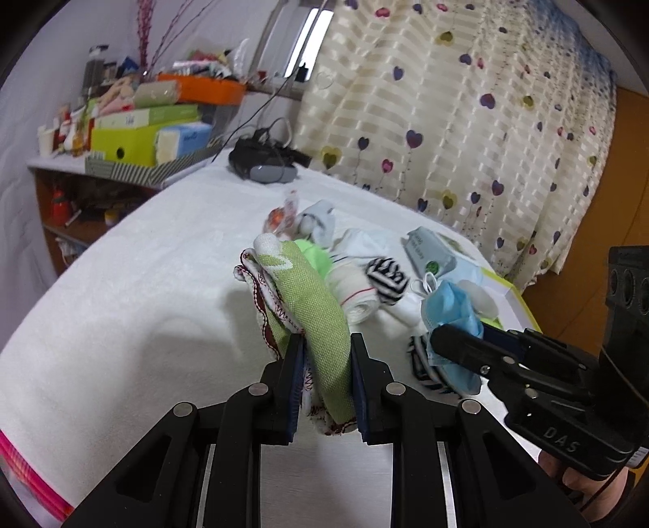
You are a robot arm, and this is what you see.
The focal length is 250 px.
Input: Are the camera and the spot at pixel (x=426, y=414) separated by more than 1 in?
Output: yes
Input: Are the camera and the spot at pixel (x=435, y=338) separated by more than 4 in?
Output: yes
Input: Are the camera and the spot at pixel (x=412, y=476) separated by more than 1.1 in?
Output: yes
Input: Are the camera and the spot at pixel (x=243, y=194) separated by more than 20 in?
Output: no
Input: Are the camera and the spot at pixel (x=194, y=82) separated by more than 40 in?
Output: no
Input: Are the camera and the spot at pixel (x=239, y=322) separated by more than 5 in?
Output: yes
